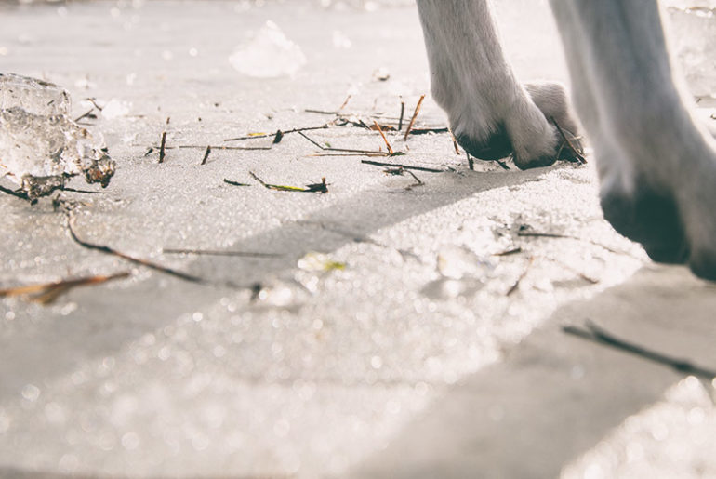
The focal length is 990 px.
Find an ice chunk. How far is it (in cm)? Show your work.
Location: (268, 55)
Opposite edges: (229, 57), (302, 52)
Apparent size = √((302 − 229)² + (57 − 52)²) = 73 px
True size ≈ 6.5 cm
Depth = focal length × true size / apparent size = 990 × 6.5 / 73 = 88.2 cm
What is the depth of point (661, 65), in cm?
35.0
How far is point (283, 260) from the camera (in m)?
0.372
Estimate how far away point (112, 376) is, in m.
0.314
